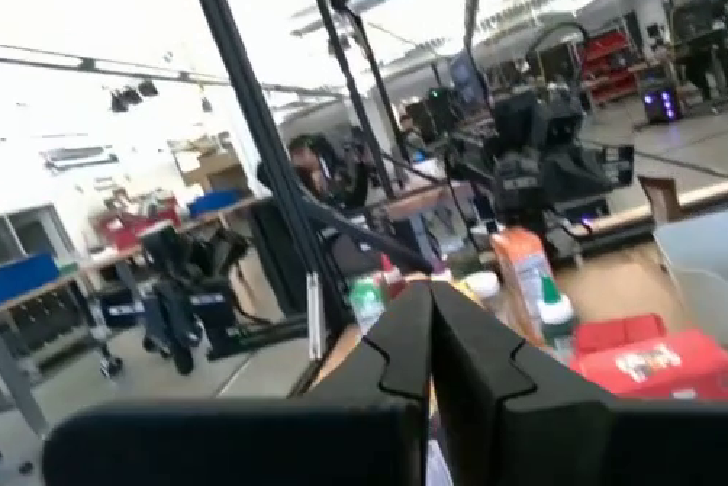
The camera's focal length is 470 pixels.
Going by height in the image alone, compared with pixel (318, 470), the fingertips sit higher.
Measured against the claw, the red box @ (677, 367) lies right.
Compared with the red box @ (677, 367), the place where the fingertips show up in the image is higher.
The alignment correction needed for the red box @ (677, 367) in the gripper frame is 13 cm right and 9 cm down.
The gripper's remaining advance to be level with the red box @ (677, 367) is 10 cm.
